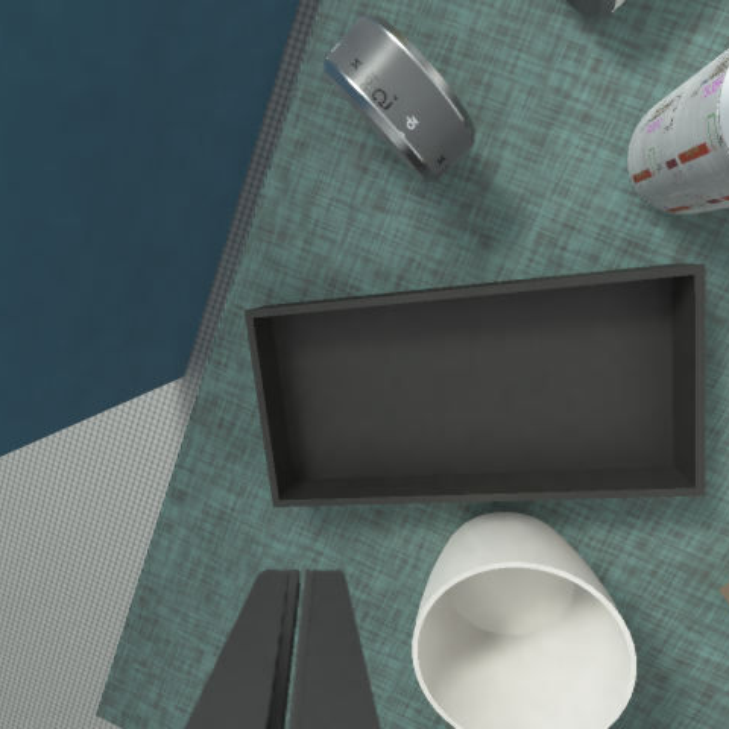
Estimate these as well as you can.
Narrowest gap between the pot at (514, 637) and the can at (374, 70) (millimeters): 202 millimeters
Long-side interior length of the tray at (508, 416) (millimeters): 245 millimeters
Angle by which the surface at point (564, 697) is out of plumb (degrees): 7 deg
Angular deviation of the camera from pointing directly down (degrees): 15 deg
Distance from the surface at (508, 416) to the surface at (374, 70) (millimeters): 214 millimeters
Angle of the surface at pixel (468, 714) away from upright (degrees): 3 deg
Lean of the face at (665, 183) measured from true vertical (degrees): 0 deg
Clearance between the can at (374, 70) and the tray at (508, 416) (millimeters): 59 millimeters
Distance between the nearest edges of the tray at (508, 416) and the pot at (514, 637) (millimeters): 17 millimeters
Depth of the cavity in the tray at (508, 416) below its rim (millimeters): 33 millimeters
